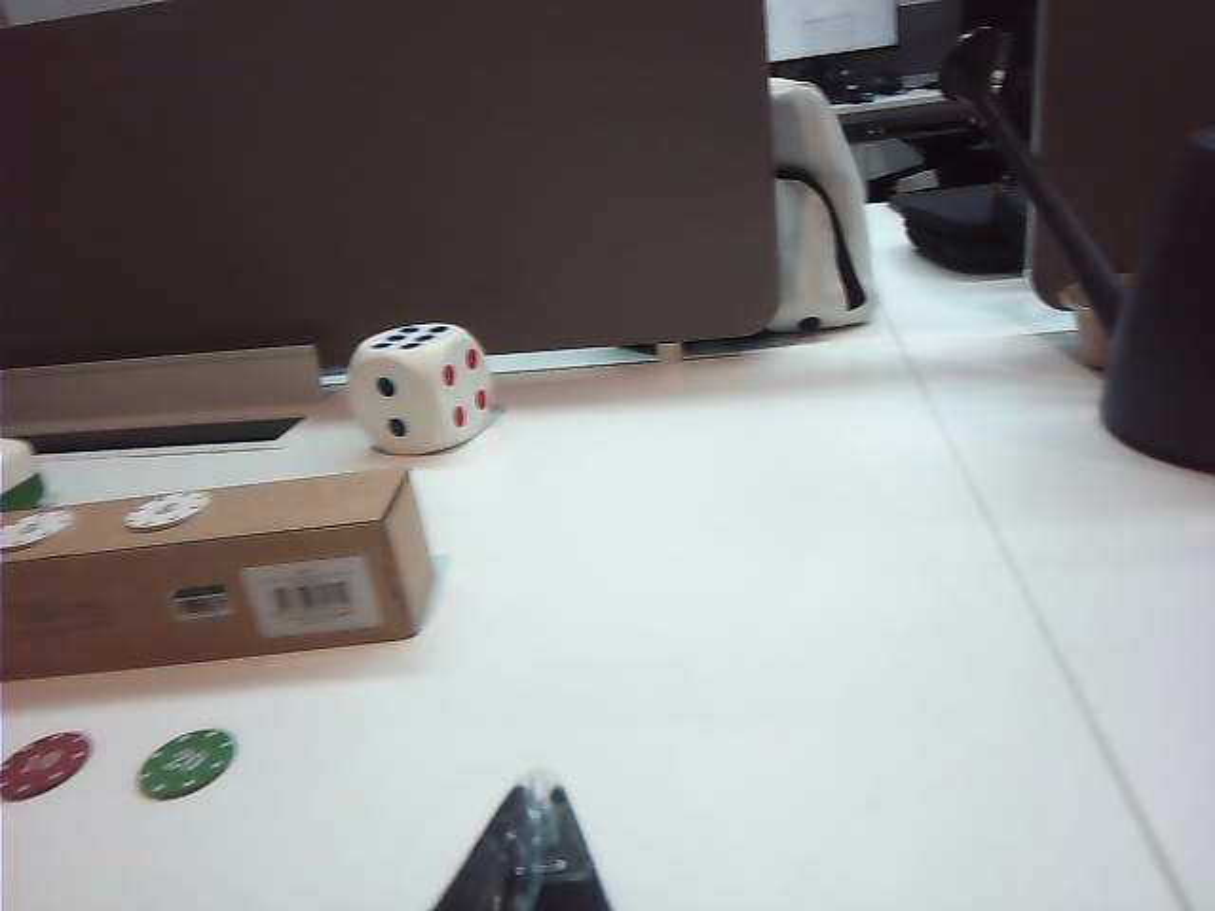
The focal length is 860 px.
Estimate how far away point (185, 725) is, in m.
0.39
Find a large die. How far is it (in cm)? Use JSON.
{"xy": [420, 384], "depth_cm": 62.7}
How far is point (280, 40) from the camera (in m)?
0.70
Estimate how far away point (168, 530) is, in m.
0.43
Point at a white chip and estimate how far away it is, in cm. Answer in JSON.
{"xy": [166, 511], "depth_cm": 44.3}
